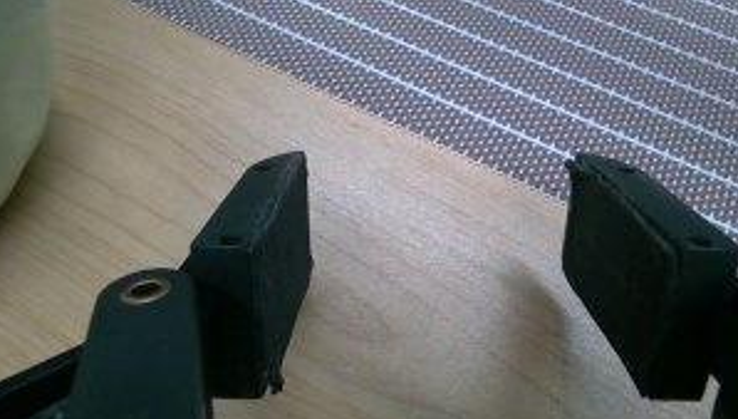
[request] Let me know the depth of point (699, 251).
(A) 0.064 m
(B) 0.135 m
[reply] A
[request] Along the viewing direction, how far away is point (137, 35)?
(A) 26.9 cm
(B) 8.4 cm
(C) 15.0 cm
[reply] C
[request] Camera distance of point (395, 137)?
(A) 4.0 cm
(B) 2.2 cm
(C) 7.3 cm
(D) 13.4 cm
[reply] D
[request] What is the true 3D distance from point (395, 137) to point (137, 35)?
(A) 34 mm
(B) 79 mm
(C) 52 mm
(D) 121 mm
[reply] B
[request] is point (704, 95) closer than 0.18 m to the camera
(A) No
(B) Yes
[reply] B
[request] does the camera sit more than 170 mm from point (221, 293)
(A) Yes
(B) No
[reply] B
